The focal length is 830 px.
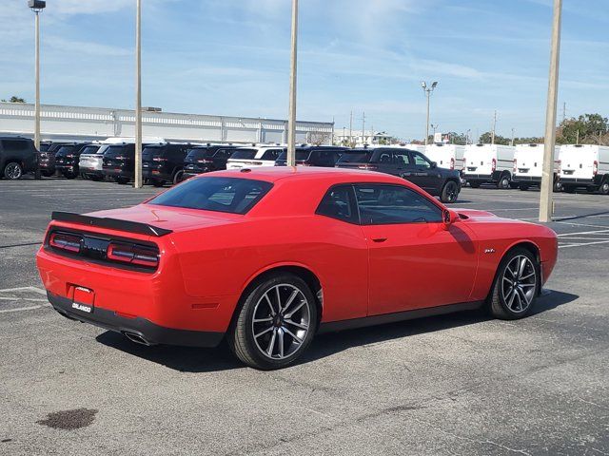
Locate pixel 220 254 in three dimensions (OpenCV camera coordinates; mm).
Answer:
(-588, 183, 5797)

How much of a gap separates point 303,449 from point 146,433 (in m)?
0.92

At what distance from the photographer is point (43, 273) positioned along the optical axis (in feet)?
21.2

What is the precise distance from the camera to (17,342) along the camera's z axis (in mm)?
6797

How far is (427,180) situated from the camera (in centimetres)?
2603

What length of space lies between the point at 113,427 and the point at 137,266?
130 cm

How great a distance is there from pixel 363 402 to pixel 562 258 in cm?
842

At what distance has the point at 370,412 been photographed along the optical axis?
524 cm

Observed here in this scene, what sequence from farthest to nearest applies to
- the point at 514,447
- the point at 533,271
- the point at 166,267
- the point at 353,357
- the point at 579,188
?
the point at 579,188 → the point at 533,271 → the point at 353,357 → the point at 166,267 → the point at 514,447

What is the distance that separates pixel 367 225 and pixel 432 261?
0.77 meters

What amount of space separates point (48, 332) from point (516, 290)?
14.5 ft

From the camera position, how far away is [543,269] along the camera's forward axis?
8523 millimetres

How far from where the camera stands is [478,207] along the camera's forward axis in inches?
975

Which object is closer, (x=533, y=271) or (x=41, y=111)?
(x=533, y=271)

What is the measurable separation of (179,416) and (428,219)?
3250 millimetres

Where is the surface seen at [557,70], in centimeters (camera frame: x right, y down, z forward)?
(610, -380, 2005)

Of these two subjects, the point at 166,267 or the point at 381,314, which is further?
the point at 381,314

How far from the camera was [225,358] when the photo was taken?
646 centimetres

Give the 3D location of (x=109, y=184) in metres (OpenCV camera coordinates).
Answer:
(-8.22, -1.83, 35.09)

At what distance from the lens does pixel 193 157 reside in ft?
104

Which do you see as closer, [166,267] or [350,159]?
[166,267]

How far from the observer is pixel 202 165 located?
103 ft

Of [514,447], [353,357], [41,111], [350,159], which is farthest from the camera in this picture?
[41,111]
